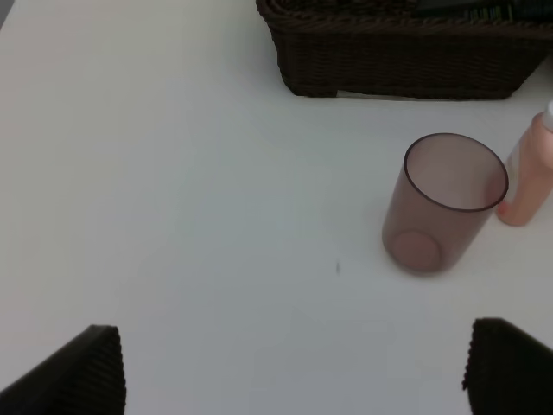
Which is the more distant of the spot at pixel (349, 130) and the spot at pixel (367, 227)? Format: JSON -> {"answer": "spot at pixel (349, 130)"}
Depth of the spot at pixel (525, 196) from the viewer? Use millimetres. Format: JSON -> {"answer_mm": 443}
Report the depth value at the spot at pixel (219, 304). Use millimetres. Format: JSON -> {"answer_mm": 411}
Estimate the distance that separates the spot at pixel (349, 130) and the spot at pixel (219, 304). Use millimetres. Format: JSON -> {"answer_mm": 233}
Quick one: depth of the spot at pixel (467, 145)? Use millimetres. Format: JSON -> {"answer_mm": 386}
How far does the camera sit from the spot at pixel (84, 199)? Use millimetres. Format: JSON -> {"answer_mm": 470}
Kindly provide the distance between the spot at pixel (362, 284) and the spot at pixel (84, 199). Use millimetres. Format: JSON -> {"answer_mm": 254}
